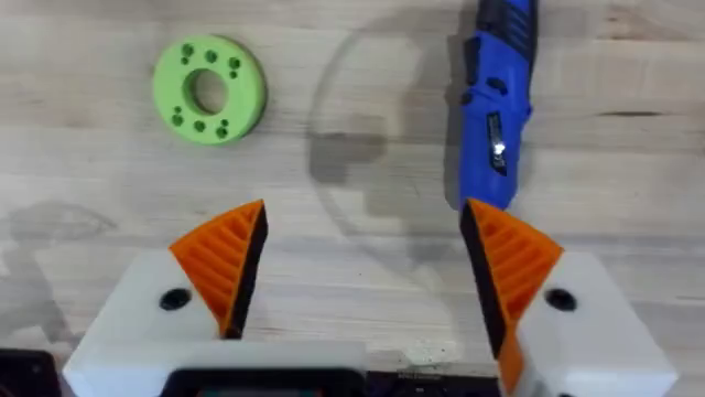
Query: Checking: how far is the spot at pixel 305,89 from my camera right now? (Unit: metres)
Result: It's roughly 0.347 m from the lens.
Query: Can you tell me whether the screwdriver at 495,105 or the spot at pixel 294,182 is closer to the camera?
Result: The screwdriver at 495,105 is closer to the camera.
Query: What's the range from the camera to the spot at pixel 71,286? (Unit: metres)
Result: It's 0.412 m away.
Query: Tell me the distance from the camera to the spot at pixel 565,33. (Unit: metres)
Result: 0.326 m, roughly.
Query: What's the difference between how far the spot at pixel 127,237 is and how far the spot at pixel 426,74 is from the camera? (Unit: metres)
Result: It's 0.055 m farther away.
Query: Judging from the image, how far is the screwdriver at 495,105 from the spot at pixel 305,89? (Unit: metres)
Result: Around 0.156 m.
